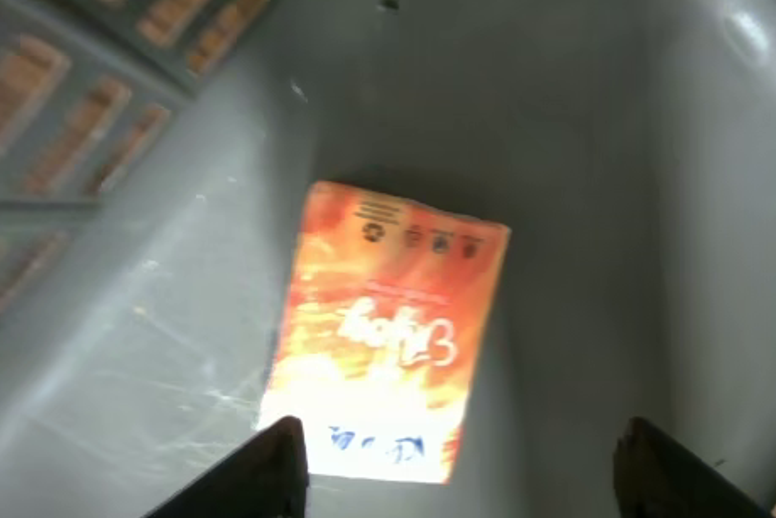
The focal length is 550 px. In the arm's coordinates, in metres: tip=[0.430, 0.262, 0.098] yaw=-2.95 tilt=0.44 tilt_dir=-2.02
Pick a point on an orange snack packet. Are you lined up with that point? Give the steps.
Orange snack packet: at (398, 261)
Going straight down, the gripper lands at: (402, 363)
Offset right in the picture ≈ -0.001 m
Offset up in the picture ≈ 0.027 m
Picture right, in the arm's axes = (cos(yaw), sin(yaw)) = (cos(-2.95), sin(-2.95)) = (-0.982, -0.190)
Picture up, in the arm's axes = (-sin(yaw), cos(yaw)) = (0.190, -0.982)
Move = offset right × picture right + offset up × picture up = -0.001 × (-0.982, -0.190) + 0.027 × (0.190, -0.982) = (0.006, -0.026) m
New position = tip + move = (0.430, 0.262) + (0.006, -0.026) = (0.436, 0.236) m
Distance to move = √(0.006² + (-0.026)²) = 0.027 m
Lined up (within 0.02 m)? 0.027 ≥ 0.02, so no
